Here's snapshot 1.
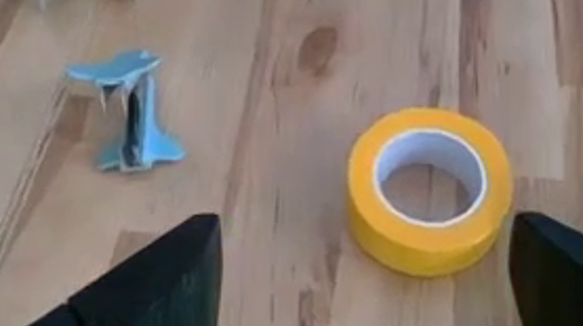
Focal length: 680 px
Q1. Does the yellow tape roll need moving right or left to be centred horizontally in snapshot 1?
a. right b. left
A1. b

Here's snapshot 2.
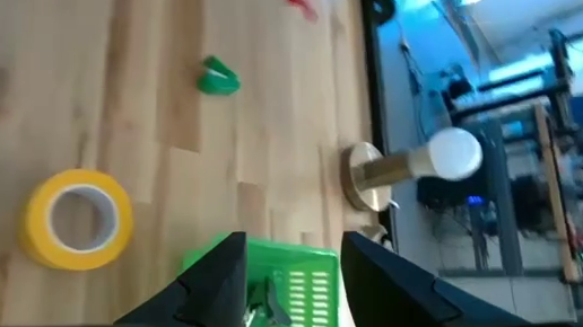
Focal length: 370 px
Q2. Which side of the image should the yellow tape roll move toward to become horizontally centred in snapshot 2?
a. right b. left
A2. a

